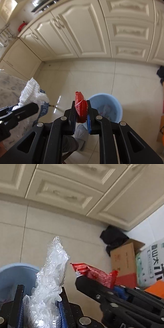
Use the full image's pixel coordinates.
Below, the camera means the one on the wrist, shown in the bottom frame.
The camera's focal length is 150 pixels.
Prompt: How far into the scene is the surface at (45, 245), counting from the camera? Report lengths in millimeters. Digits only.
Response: 877

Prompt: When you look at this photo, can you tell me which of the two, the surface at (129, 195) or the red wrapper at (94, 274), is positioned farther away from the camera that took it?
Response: surface at (129, 195)

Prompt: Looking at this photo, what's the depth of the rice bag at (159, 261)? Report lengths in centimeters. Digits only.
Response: 82.4

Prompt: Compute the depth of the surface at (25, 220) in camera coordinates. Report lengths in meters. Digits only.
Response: 0.880

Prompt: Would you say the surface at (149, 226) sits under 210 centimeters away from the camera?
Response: Yes

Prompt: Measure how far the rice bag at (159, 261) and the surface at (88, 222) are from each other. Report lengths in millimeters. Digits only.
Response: 557

